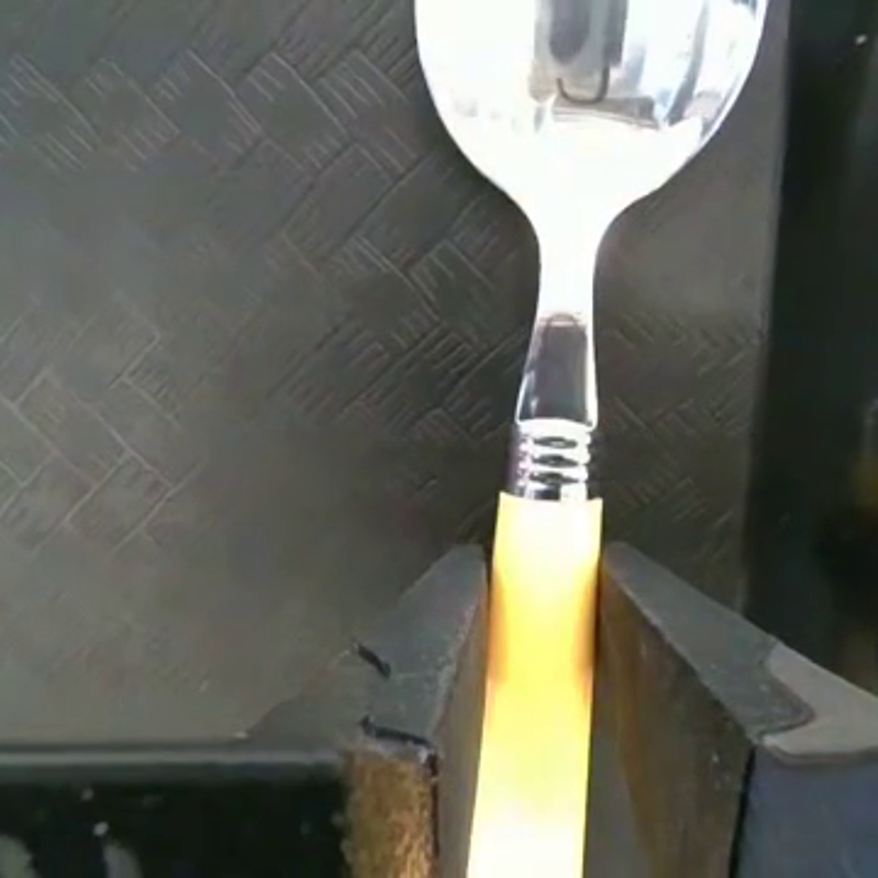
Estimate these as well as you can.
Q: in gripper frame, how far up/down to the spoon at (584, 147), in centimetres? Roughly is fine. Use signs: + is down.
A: -6
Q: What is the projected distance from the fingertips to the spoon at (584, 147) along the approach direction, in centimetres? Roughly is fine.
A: 1
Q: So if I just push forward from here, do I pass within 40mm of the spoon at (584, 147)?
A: no
